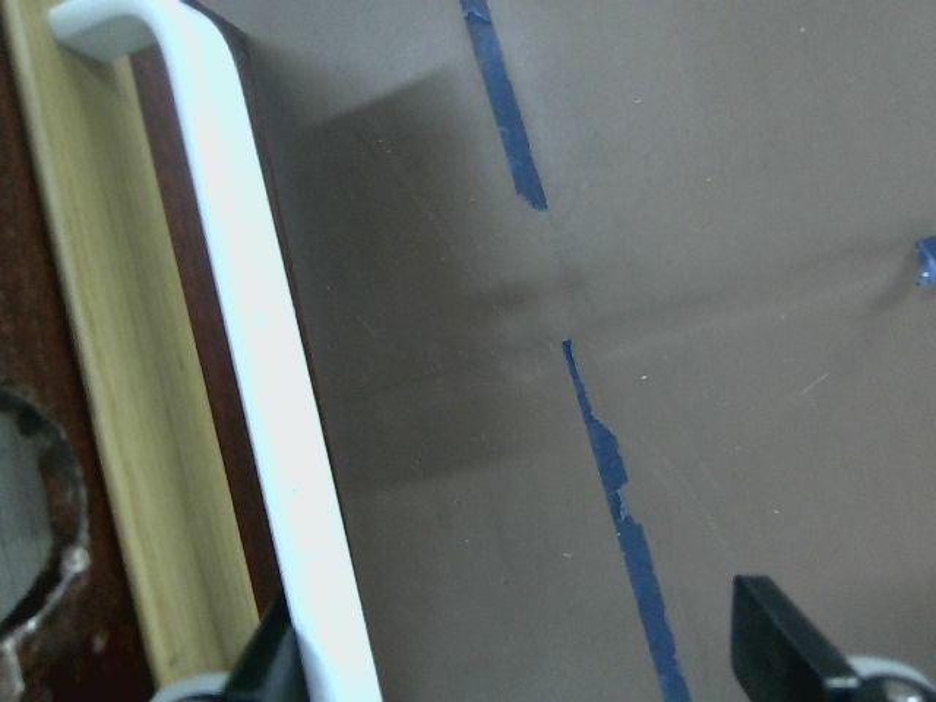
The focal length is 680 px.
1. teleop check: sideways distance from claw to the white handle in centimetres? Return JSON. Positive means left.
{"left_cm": 9.4}
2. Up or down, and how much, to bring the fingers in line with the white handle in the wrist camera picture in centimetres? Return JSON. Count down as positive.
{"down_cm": -13.0}
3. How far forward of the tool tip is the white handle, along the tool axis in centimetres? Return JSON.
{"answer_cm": 0.6}
